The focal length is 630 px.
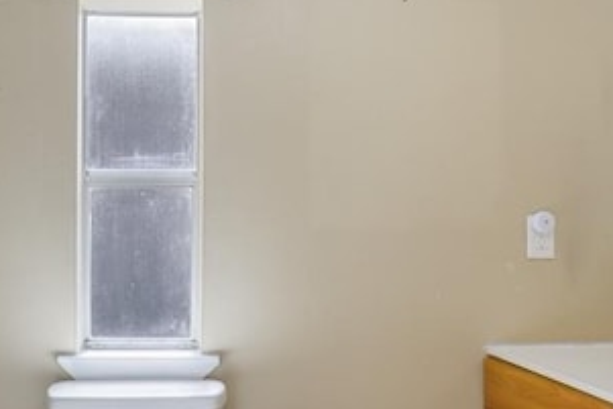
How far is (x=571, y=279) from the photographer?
1967mm

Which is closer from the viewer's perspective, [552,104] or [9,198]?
[9,198]

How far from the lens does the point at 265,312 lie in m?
1.76

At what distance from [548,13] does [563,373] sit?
1.01m

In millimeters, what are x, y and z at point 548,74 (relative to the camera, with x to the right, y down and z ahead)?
(667, -367, 1973)

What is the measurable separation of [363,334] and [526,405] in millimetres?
430

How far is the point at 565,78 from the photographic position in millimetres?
1984

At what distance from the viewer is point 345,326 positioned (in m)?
1.81

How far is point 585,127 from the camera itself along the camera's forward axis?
1.99 m

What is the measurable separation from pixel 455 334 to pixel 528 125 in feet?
2.07

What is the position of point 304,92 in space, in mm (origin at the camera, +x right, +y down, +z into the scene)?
(-16, -311, 1804)

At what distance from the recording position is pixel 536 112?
1961 millimetres

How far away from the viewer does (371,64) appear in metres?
1.85

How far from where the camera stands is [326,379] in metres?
1.79

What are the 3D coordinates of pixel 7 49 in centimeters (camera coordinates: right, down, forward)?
(-81, -42, 162)

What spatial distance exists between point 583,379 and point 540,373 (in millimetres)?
112

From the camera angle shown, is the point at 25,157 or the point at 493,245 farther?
the point at 493,245

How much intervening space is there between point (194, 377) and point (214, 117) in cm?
72

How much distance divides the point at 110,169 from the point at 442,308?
40.3 inches

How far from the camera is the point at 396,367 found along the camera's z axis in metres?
1.84

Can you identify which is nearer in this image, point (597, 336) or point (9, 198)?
point (9, 198)
